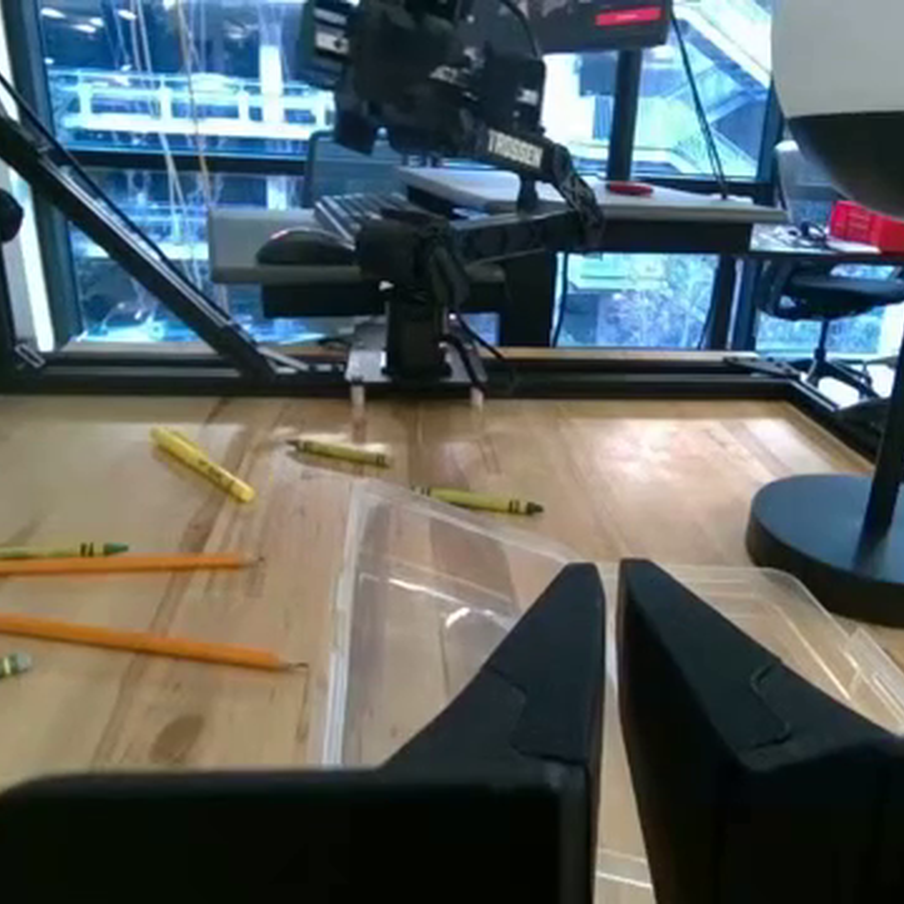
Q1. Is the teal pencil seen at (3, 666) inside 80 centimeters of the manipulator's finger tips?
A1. Yes

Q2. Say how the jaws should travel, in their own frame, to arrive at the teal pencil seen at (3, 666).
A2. Left: 24.4 centimeters, down: 15.9 centimeters, forward: 20.8 centimeters

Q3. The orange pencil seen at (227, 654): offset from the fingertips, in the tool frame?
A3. Left: 15.1 centimeters, down: 16.5 centimeters, forward: 22.7 centimeters

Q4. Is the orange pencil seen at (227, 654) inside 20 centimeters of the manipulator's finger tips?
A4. No

